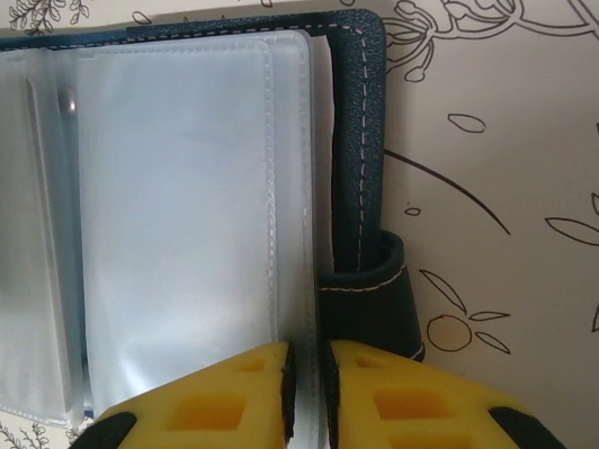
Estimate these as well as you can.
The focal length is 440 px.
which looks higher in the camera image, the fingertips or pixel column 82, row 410 In the camera image, the fingertips appear higher than pixel column 82, row 410.
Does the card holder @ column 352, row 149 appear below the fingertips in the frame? No.
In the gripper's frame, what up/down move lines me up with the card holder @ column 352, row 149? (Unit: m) Move 0.044 m up.
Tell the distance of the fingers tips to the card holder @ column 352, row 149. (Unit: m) Around 0.046 m, I'd say.
